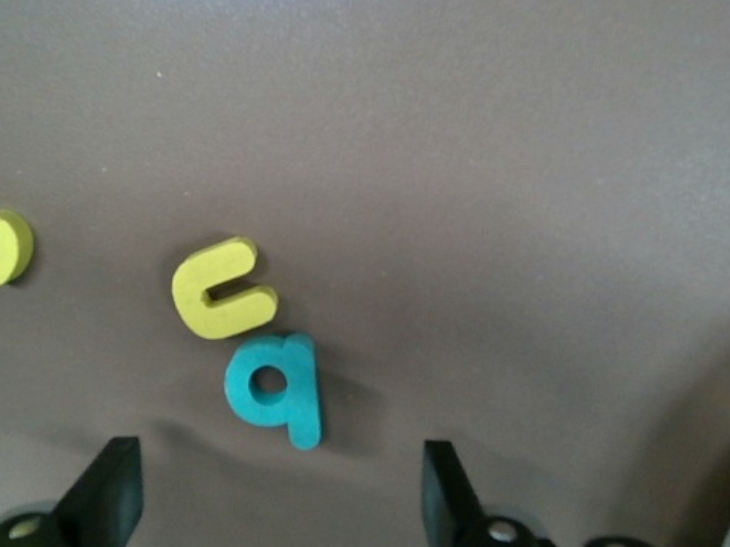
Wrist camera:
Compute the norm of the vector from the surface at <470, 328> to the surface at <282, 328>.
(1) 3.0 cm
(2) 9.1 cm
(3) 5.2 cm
(3)
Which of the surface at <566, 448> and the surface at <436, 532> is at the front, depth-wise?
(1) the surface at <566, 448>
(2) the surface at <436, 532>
(2)
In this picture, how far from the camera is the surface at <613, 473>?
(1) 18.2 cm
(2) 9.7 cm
(1)
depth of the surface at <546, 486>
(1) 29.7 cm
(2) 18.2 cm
(2)
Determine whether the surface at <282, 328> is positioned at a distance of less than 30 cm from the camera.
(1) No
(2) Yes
(2)
